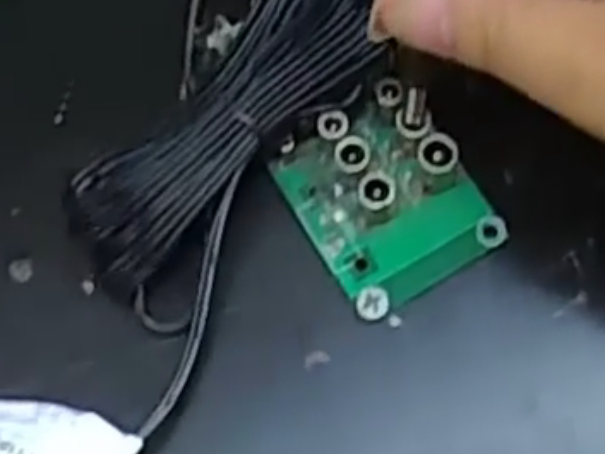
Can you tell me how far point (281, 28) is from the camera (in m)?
0.250

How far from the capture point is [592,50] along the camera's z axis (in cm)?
19.8

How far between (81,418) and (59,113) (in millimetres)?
80

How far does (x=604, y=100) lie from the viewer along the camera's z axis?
0.199 metres

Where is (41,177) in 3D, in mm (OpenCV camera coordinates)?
(-62, -12, 272)

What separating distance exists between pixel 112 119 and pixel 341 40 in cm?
6.3

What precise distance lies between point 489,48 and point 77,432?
4.55 inches

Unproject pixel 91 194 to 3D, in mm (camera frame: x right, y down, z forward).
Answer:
(-47, -7, 254)

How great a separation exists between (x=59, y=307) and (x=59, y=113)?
0.049 metres

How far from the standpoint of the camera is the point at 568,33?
201mm

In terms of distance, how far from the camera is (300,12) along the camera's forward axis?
0.820 feet

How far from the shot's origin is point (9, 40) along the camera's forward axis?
0.285 metres

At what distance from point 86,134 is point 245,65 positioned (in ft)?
0.158

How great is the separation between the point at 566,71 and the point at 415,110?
0.051 metres

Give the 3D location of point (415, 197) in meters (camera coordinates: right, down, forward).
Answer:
(0.027, -0.007, 0.260)

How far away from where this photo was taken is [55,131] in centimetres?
27.6

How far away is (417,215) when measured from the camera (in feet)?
0.848

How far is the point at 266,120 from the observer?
0.810ft
